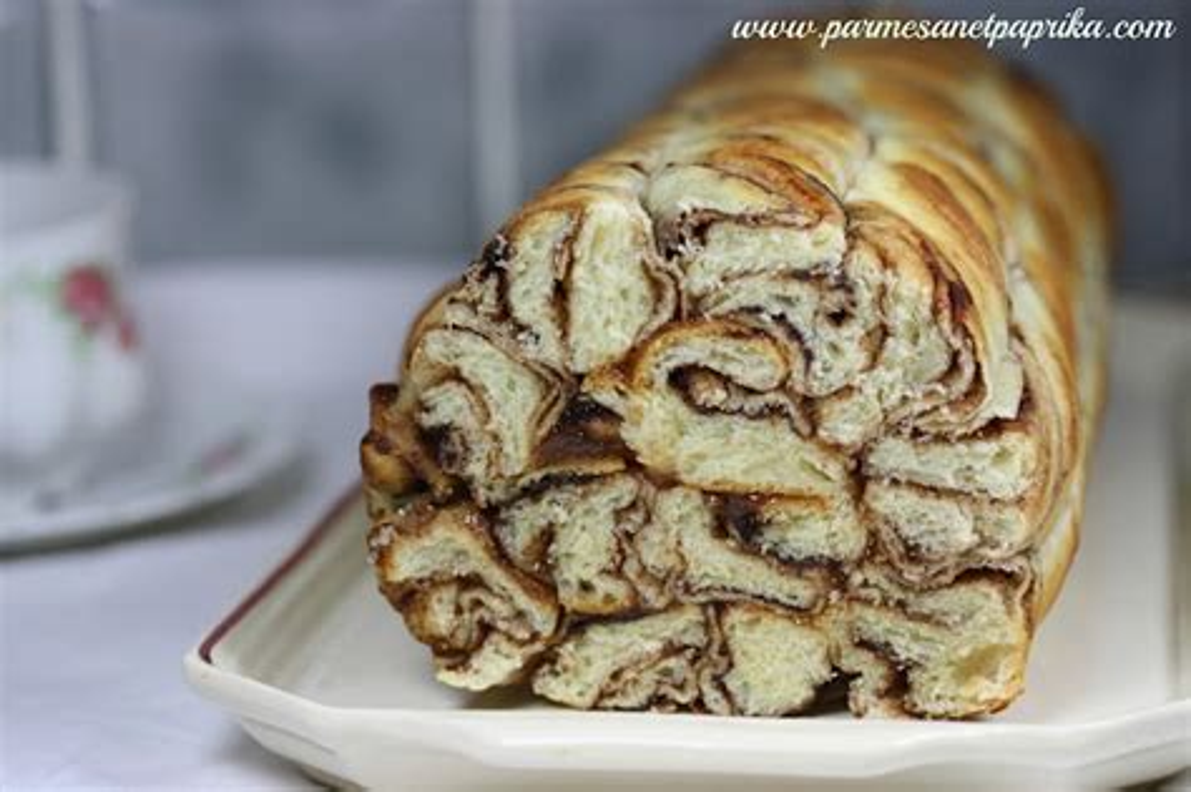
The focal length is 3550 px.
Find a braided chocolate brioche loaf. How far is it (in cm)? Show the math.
Position in the image: (760, 401)
Edge pixels: (413, 632), (1096, 174)
Apparent size = √((1096 − 413)² + (632 − 174)²) = 822 px
True size ≈ 14.0 cm
Depth = focal length × true size / apparent size = 3550 × 14.0 / 822 = 60.5 cm
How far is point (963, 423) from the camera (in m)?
0.590
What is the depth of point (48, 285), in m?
0.761
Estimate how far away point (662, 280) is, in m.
0.597
